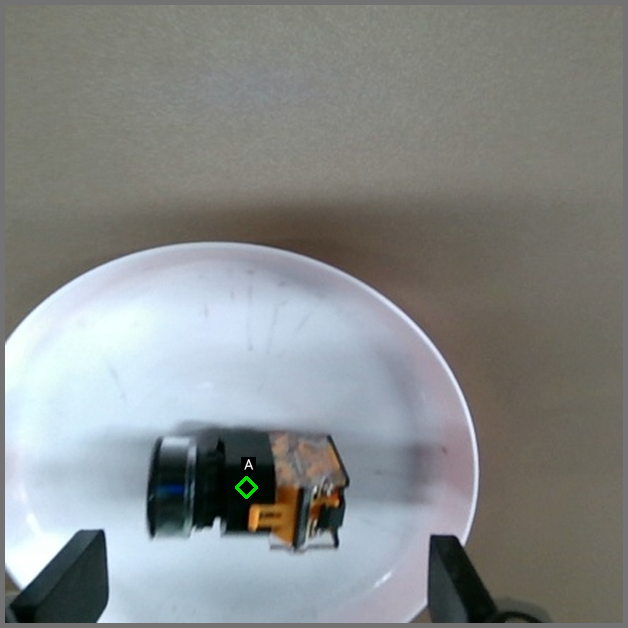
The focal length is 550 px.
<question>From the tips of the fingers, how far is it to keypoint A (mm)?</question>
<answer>Approximately 26 mm.</answer>
